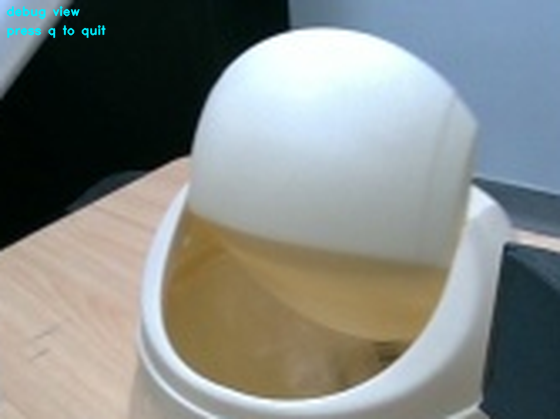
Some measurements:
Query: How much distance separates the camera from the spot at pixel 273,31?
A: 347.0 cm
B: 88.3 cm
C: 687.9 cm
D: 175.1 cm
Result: D
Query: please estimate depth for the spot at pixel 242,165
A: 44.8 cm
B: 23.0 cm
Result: B
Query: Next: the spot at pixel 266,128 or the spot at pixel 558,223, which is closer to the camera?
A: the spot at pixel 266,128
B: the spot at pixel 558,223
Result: A
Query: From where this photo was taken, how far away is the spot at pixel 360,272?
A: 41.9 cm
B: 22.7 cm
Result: B
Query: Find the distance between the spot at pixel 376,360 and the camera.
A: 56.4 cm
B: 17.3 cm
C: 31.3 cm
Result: C
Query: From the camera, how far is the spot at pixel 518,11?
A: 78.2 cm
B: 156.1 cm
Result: B
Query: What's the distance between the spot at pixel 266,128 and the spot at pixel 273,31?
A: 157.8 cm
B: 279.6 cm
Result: A
